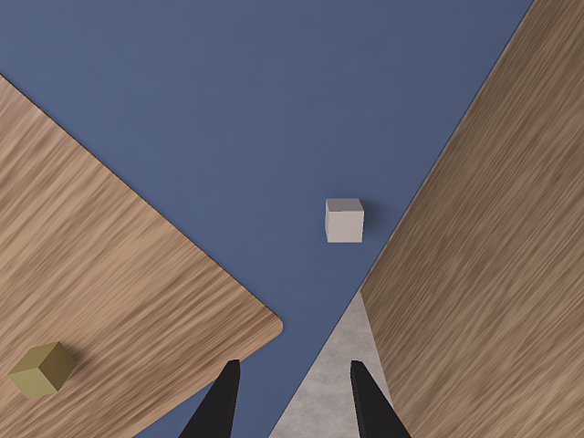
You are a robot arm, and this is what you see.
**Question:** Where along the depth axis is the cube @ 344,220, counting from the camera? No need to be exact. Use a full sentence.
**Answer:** From the viewpoint of this photo, the cube @ 344,220 is 9 in away.

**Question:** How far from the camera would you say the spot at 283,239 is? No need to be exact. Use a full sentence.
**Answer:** In this image, the depth of the spot at 283,239 is roughly 10 in.

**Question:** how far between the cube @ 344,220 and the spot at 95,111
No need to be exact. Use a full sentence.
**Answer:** The real-world distance between the cube @ 344,220 and the spot at 95,111 is approximately 7 in.

